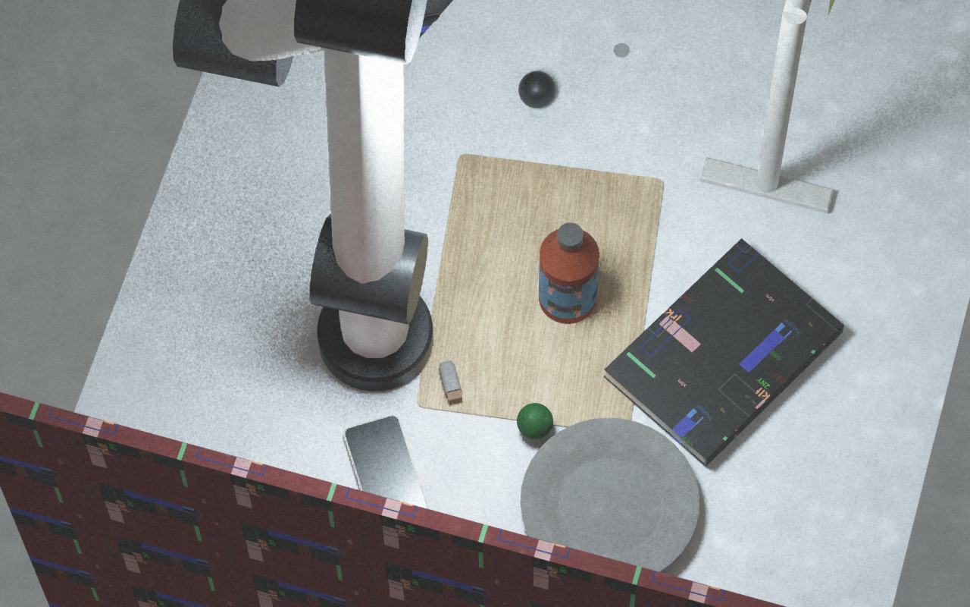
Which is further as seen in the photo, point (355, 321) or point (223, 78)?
point (223, 78)

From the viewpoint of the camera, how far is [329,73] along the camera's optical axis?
3098mm

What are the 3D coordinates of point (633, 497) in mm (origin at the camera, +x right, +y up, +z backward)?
(172, -225, -3542)

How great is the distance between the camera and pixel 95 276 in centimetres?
464.0

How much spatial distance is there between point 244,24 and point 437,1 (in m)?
0.335

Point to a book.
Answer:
(723, 351)

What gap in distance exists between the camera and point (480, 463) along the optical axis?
3.565 metres

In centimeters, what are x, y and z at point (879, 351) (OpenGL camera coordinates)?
(46.8, -5.7, -362.2)

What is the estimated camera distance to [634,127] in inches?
147.72

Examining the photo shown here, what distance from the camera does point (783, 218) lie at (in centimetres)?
369.8

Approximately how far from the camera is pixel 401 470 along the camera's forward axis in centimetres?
355.4

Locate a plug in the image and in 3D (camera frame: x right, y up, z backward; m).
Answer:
(450, 382), at (-0.041, -0.092, -3.589)

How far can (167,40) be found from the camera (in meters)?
4.813

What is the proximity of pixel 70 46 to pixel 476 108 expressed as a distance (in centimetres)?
123.8

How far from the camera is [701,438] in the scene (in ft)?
11.646

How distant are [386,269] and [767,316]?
49.9cm

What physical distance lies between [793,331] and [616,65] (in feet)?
1.397

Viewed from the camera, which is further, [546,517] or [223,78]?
[223,78]

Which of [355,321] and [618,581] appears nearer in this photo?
[618,581]
